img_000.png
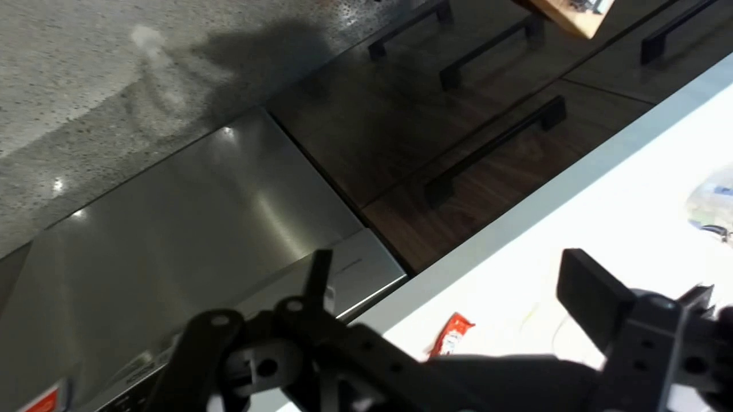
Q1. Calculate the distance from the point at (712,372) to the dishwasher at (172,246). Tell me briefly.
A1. Around 709 millimetres.

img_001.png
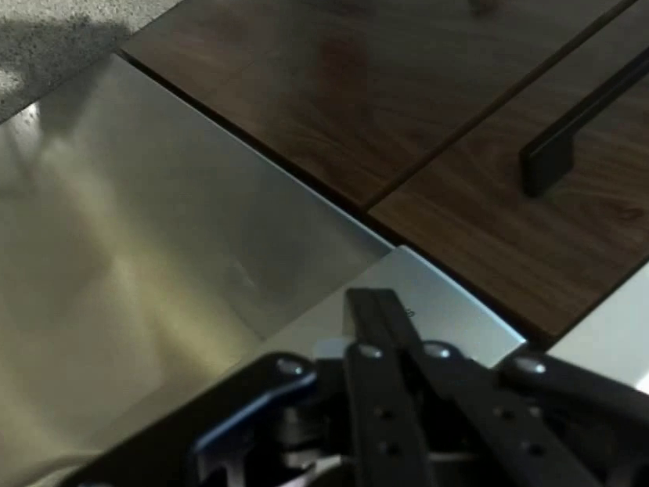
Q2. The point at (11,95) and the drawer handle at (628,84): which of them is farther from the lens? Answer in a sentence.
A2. That's the point at (11,95).

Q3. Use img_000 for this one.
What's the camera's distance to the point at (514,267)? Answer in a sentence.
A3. Its depth is about 454 millimetres.

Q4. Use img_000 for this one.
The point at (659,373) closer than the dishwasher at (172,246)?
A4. yep

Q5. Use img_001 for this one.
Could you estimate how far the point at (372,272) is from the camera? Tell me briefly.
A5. Depth: 341 millimetres.

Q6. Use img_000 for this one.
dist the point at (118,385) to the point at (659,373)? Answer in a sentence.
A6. It comes to 540 millimetres.

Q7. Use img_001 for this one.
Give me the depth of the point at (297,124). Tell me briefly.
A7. Estimated at 500 millimetres.

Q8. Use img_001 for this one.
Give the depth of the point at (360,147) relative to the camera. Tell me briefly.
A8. 448 millimetres or so.

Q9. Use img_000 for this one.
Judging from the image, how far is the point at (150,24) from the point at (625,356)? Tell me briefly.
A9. Around 1076 millimetres.

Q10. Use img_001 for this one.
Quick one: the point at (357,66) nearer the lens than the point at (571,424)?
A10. nope

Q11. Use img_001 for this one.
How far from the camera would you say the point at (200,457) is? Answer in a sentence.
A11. I'd say 92 millimetres.

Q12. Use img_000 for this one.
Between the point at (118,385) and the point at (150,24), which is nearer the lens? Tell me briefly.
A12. The point at (118,385), by the look of it.

